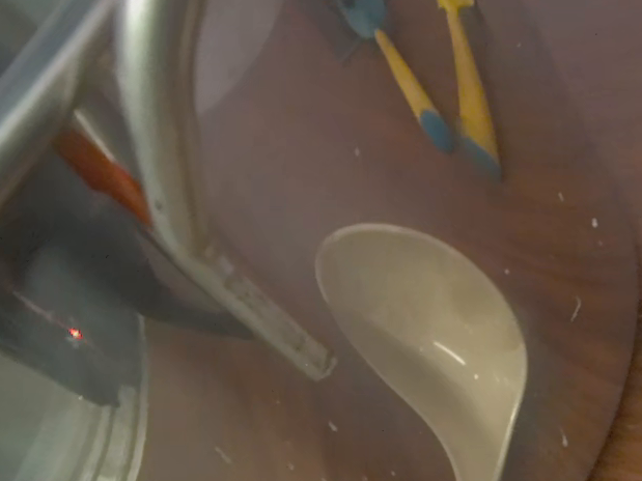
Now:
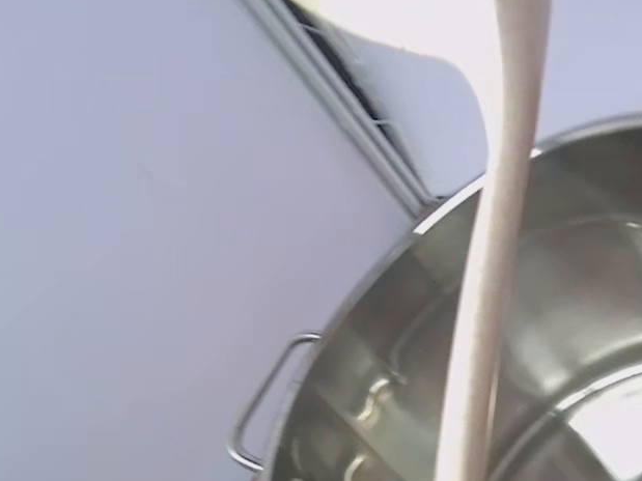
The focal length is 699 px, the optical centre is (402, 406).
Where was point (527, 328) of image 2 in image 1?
hidden
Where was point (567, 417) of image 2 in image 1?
hidden
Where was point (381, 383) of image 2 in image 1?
out of view
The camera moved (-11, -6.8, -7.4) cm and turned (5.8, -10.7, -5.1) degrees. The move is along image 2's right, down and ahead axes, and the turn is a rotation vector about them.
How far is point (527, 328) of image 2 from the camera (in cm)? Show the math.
In image 1: hidden, so can't triangulate
Depth by eye ≈ 42.4 cm
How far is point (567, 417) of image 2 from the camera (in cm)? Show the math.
In image 1: hidden, so can't triangulate
Depth by eye ≈ 44.6 cm
